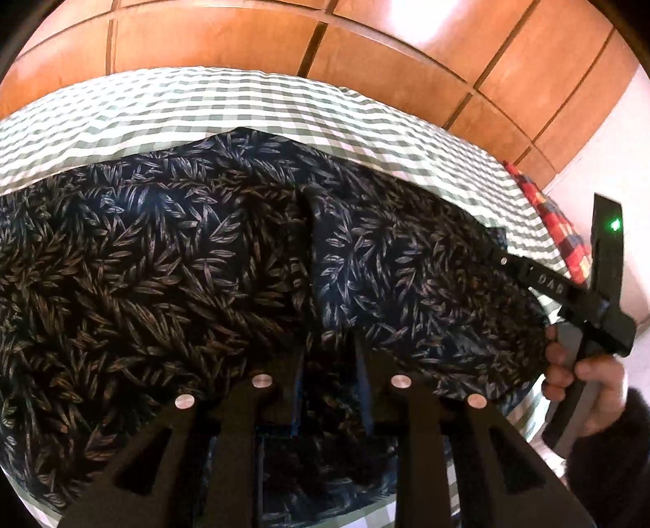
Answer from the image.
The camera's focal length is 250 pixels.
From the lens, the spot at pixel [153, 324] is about 85 millimetres away.
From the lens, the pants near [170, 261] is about 109 millimetres away.
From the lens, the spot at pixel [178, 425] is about 52 millimetres away.
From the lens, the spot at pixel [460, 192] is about 284 millimetres away.
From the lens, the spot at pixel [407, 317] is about 134 millimetres away.
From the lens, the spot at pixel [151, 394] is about 69 millimetres away.
